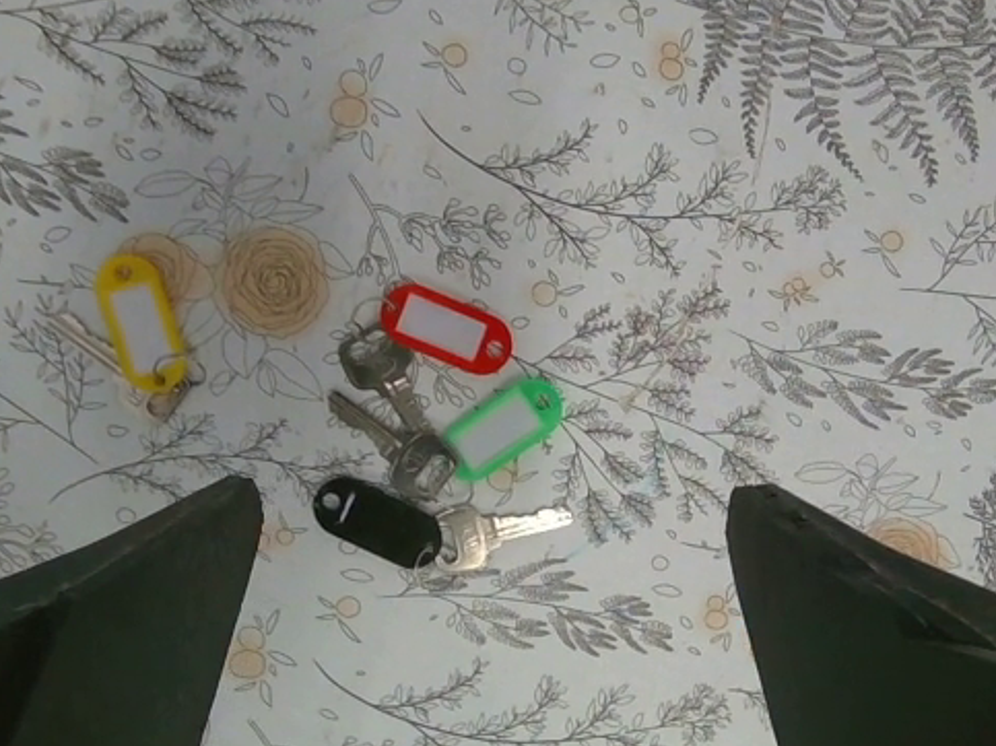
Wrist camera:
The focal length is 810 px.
Splitting the picture with one vertical line so the yellow tag at (141, 322) and the black tag at (378, 520) land on different sides, which side gets the black tag at (378, 520): left or right?
Right.

Should a planner that only sees the left half of the picture be able to grasp the yellow tag at (141, 322)?
Yes.

If pixels are streamed from the bottom row upward, does the black tag at (378, 520) arrive before the red tag at (448, 328)?
Yes.

